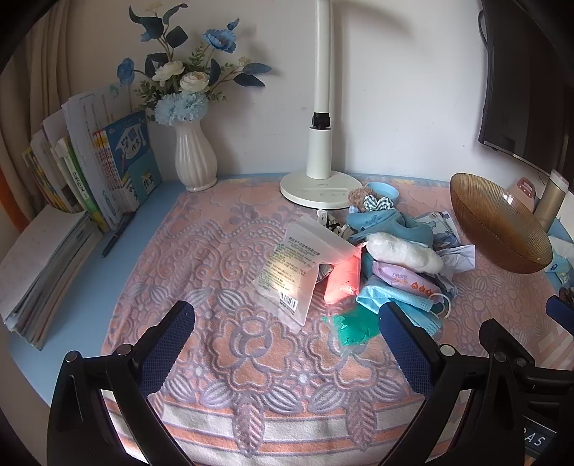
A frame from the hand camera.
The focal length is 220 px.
Distance, the spot at column 306, row 193 to the floral towel seen at column 230, row 344 in cm?
26.6

How much greater is the camera distance to the spot at column 350, row 84 than to the floral towel seen at column 230, row 344 in cm?
15.3

Length of the straight line joining the spot at column 325, row 399 and the spot at column 350, row 84 in cm?
50.3

From where this photo was taken, how far away is the spot at column 118, row 180 in cm?
34.5

Which object lies further away from the lens, the spot at column 316, row 193 or the spot at column 325, row 399?
spot at column 316, row 193

Give the depth of the spot at column 429, row 321 relative to the camera. Give it in cm.
16.5

Tell which is farther away: the spot at column 306, row 193 or the spot at column 175, row 403.
spot at column 306, row 193

